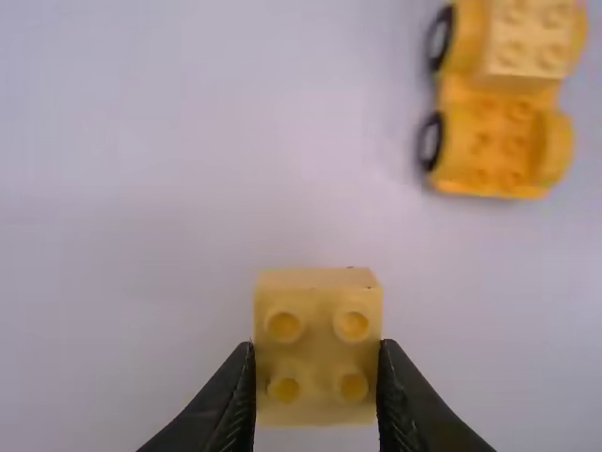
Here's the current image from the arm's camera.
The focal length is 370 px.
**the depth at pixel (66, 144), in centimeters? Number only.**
19

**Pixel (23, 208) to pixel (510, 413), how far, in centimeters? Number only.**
28

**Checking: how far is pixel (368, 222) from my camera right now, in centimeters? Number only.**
19

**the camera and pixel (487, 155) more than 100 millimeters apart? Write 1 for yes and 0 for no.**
1

